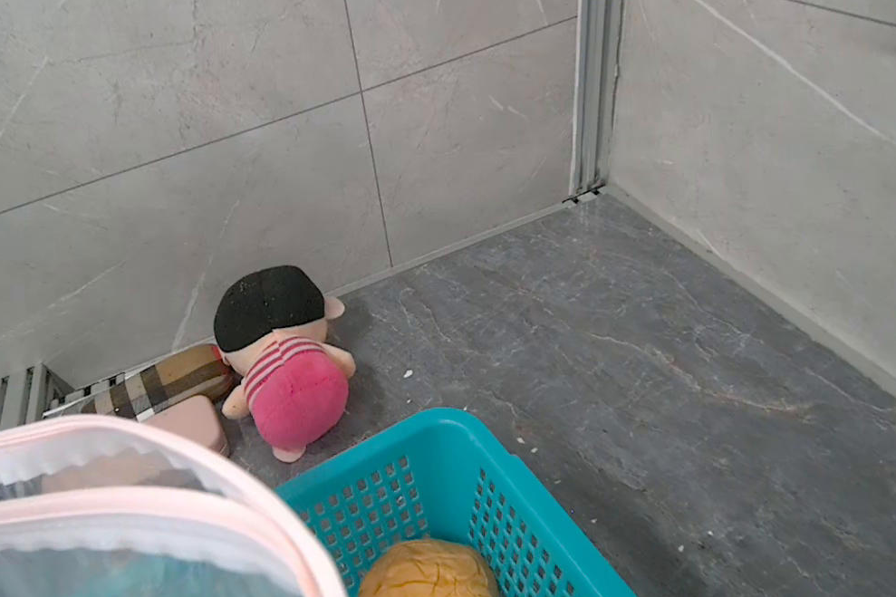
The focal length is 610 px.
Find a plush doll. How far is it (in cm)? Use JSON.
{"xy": [271, 319], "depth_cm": 57.3}
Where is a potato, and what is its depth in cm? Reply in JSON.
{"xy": [428, 591], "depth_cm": 37.5}
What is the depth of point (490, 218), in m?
0.80
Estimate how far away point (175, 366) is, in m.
0.62
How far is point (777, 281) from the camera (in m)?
0.58
